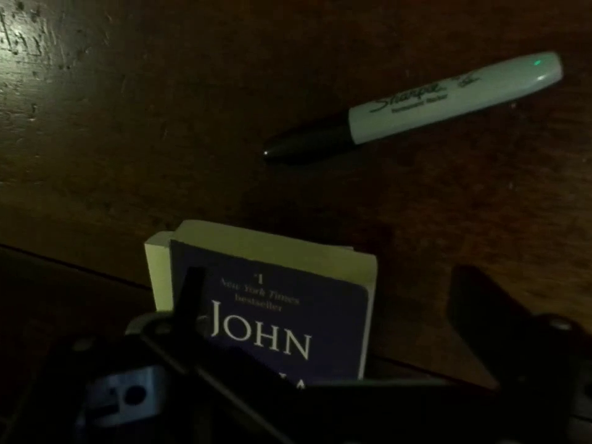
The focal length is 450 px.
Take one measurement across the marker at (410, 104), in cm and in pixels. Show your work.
Real span ≈ 1.7 cm
Endpoints: (406, 91), (417, 126)
Apparent span = sqrt((417 - 406)^2 + (126 - 91)^2) = 37 px
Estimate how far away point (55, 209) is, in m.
0.356
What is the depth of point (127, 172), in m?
0.312
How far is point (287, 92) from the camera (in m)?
0.244
